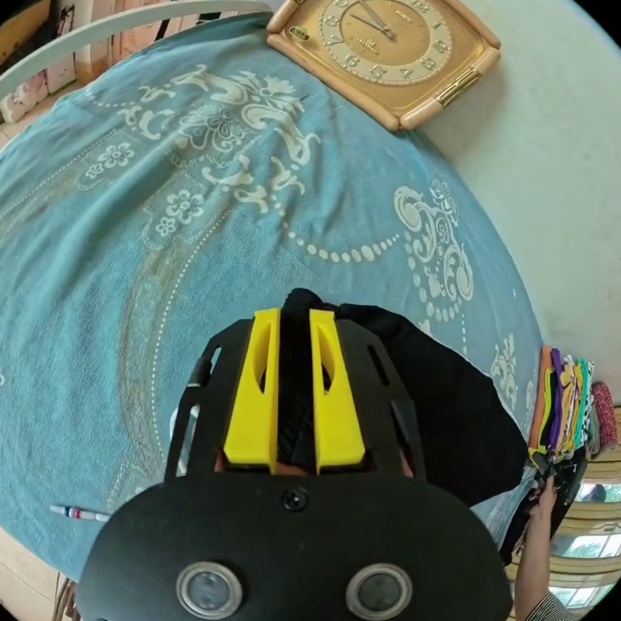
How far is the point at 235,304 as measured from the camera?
0.195 m

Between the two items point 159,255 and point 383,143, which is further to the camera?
point 383,143

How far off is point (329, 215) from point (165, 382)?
0.240m

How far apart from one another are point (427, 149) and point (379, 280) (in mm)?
425

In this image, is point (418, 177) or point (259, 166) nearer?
point (259, 166)

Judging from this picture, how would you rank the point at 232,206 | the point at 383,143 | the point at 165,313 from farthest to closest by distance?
the point at 383,143 > the point at 232,206 > the point at 165,313

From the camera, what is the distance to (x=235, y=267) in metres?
0.201

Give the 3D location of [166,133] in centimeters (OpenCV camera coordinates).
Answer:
(-15.2, -19.6, 18.5)

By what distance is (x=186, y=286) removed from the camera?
0.582 feet

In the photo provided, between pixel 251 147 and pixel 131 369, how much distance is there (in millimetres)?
260

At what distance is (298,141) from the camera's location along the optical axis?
268 mm

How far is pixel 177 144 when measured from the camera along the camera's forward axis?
0.614 ft

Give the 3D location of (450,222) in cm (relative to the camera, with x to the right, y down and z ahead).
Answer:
(28.4, -17.8, 41.5)

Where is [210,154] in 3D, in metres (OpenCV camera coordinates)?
(-0.104, -0.169, 0.208)

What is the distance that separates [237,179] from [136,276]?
5.49 inches

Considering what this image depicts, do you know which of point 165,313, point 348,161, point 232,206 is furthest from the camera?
point 348,161

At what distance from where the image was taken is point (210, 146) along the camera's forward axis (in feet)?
0.684

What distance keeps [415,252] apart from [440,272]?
0.221ft

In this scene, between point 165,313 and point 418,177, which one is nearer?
point 165,313

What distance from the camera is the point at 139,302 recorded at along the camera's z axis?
15.6 cm

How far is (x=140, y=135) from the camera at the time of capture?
0.560 feet

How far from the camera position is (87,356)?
12.7 centimetres

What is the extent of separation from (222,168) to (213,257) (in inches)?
4.10
